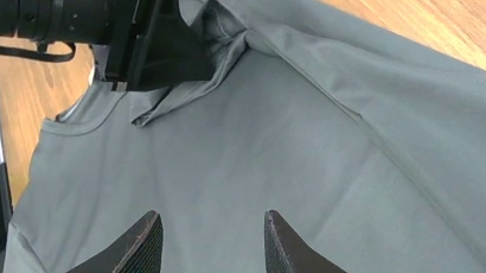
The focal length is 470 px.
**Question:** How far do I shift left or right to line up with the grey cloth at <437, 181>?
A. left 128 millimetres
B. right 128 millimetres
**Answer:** B

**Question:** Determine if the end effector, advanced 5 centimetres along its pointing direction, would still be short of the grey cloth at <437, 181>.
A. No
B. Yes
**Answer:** B

